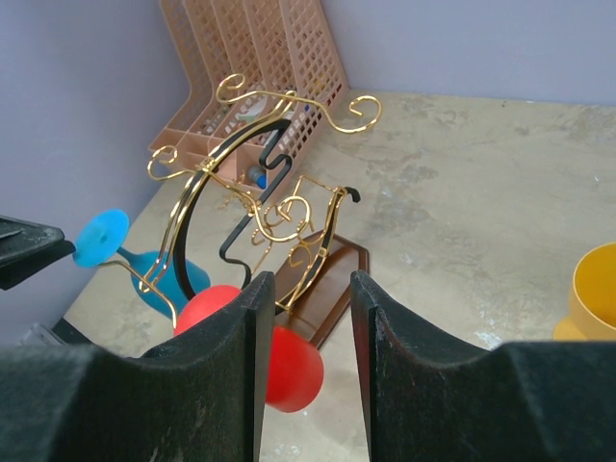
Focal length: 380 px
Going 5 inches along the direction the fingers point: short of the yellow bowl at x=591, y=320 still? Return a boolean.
false
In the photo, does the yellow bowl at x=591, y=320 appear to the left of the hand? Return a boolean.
false
